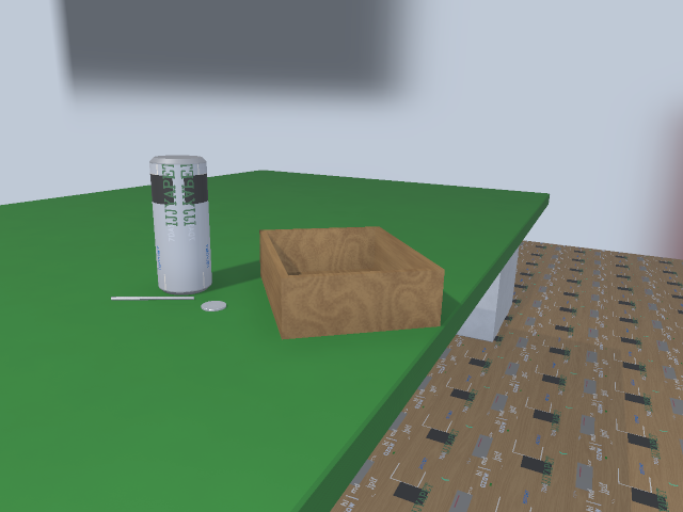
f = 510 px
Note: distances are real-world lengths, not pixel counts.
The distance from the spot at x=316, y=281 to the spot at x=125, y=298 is 206 millimeters.
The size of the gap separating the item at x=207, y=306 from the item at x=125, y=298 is 18 millimeters.
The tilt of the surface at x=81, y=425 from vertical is 90°.
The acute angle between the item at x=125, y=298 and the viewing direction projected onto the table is 85°.
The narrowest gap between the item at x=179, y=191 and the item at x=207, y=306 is 29 millimeters.
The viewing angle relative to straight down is 75°.
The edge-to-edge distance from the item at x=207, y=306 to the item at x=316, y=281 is 41 millimeters.
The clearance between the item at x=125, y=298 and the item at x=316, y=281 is 71 millimeters.
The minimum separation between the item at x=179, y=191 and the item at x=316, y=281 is 53 millimeters.
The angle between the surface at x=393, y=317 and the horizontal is 90°.
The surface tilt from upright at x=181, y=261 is 0°.
